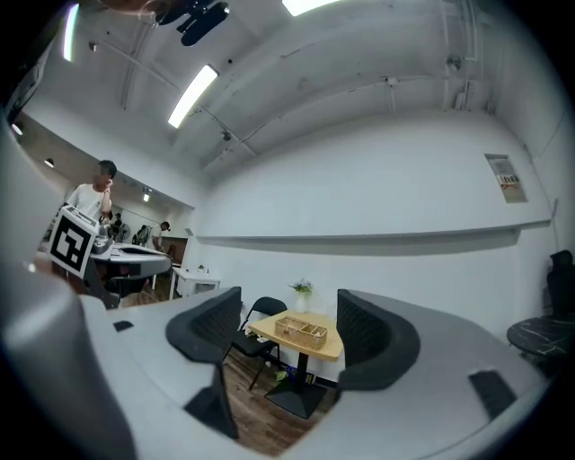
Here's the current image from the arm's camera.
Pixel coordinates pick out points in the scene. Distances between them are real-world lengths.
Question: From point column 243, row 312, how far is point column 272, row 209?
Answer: 1.4 m.

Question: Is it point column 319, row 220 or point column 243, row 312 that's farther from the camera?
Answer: Point column 243, row 312.

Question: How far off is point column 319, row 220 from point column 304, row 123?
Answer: 1.5 m.

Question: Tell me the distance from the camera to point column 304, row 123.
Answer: 1.7 m.

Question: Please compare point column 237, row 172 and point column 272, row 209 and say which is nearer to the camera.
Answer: Point column 272, row 209.

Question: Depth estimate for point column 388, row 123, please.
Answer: 1.2 m.

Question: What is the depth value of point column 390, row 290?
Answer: 0.9 m.

